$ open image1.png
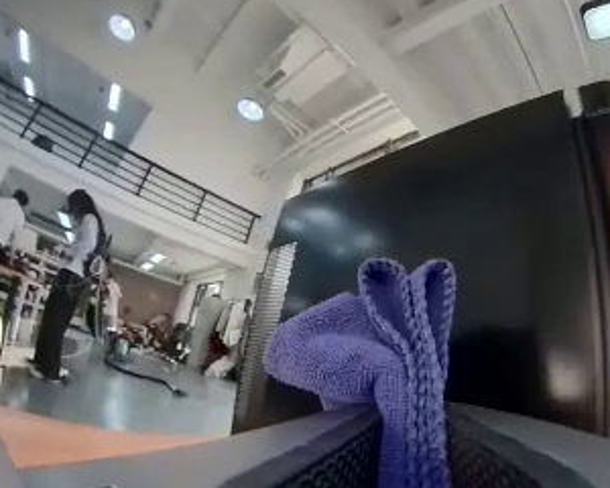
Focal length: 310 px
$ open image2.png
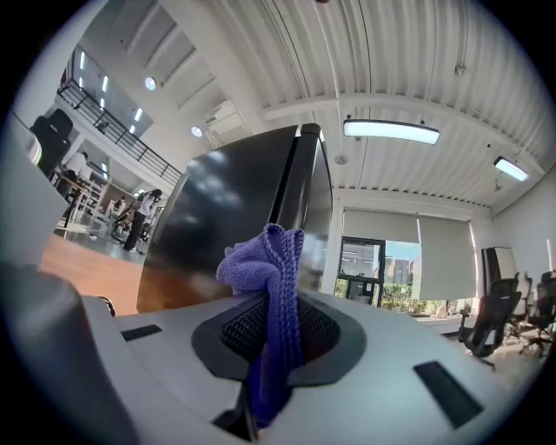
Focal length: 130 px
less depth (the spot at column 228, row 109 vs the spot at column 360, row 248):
The spot at column 360, row 248
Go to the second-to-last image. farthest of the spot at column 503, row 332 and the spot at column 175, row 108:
The spot at column 175, row 108
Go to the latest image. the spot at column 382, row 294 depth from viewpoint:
2.07 m
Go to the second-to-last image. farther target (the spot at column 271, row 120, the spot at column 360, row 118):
The spot at column 271, row 120
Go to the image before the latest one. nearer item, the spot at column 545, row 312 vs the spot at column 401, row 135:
The spot at column 545, row 312
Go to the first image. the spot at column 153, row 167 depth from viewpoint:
6.49 m
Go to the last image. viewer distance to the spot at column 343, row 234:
2.73 m
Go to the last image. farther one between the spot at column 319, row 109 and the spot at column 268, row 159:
The spot at column 319, row 109
